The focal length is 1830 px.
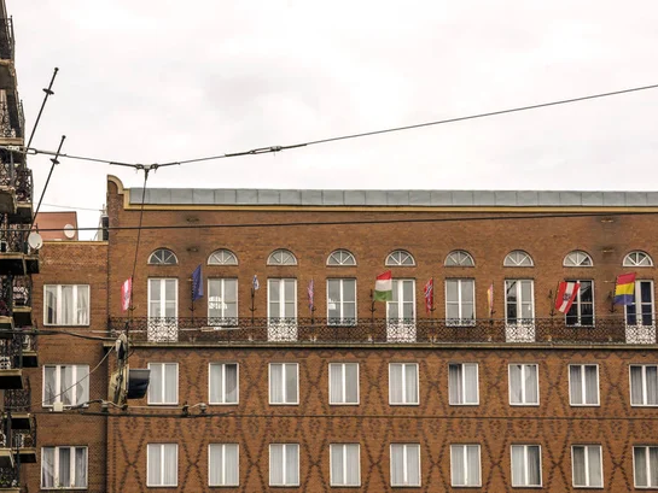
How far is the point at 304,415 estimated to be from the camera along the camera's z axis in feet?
236

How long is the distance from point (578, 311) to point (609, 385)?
3373 millimetres

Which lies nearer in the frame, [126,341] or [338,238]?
[126,341]

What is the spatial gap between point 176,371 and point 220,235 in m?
5.87

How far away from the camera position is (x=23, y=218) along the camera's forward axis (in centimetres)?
5266

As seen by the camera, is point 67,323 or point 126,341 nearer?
point 126,341

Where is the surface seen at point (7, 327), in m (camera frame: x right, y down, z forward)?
(-8.09, 2.04, 46.12)

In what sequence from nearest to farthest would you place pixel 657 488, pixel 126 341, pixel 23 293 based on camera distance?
pixel 126 341 < pixel 23 293 < pixel 657 488

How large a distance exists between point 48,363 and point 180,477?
6889 millimetres

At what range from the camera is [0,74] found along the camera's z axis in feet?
152

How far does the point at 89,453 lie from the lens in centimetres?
7116

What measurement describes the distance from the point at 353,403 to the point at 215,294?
7.09m

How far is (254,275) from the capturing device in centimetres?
7357

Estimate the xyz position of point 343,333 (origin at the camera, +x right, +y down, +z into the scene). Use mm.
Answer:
(581, 3488, 73436)

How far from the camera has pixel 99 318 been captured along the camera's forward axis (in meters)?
72.4

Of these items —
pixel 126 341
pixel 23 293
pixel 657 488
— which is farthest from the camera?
pixel 657 488

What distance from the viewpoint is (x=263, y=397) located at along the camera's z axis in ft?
236

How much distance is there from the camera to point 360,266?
74058mm

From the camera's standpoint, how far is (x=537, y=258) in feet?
244

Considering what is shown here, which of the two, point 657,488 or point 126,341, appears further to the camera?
point 657,488

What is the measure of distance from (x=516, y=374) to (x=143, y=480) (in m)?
15.3

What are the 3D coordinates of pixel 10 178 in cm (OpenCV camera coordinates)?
(-804, -171, 4622)

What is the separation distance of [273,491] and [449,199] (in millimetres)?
14157
